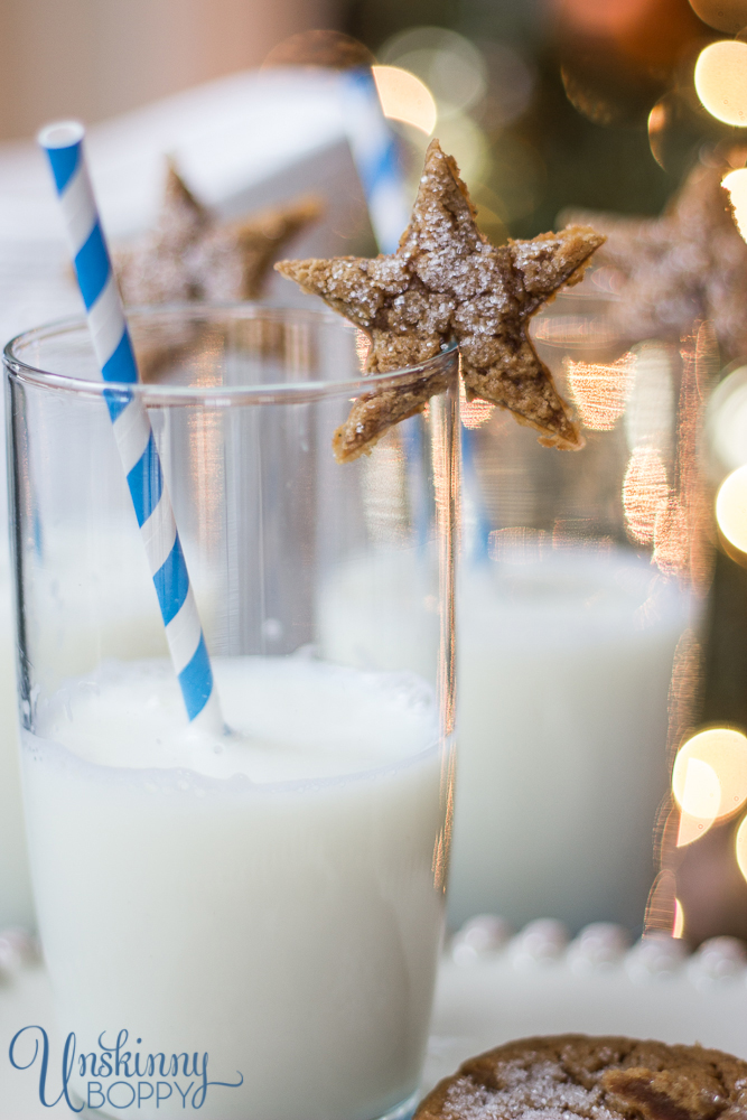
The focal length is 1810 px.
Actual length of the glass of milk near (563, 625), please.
128 millimeters
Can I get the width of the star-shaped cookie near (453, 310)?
48 millimeters
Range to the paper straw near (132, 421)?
281 millimeters
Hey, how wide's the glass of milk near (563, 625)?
75 millimeters
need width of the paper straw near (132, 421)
5 millimeters
